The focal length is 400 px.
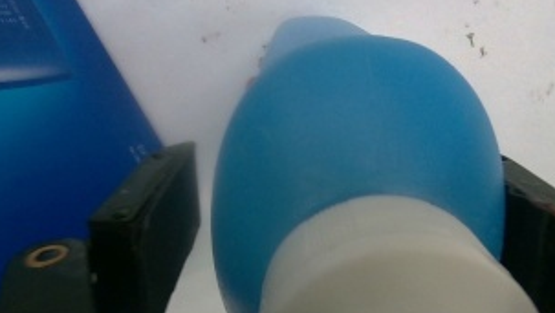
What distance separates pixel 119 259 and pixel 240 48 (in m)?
0.155

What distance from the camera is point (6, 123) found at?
12.7 centimetres

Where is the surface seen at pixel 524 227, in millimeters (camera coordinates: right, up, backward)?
(49, -14, -77)

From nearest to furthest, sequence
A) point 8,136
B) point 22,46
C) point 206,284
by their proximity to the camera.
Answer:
point 8,136
point 22,46
point 206,284

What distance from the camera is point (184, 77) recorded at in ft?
0.703

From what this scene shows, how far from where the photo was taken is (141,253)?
7.4 cm

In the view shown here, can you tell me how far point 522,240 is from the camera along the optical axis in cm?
7.8

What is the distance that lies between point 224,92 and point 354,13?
8.0 centimetres

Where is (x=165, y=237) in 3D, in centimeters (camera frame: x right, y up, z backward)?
(-2.3, -1.7, -8.5)

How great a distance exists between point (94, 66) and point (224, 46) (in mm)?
65

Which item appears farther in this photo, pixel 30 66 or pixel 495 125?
pixel 495 125

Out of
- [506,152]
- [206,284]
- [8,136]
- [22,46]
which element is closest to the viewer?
[8,136]

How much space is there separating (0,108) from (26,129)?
0.033ft

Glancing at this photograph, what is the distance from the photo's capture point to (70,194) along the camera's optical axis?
143 mm

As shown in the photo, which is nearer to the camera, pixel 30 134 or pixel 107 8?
pixel 30 134

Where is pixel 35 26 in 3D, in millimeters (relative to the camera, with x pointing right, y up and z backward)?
(-98, 53, -160)

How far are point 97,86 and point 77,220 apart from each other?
76mm

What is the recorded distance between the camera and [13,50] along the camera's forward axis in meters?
0.142

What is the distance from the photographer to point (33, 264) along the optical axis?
0.216 ft

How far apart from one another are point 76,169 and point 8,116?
31mm

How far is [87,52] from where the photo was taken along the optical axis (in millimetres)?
190

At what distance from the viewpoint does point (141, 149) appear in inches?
7.98

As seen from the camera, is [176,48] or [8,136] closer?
[8,136]
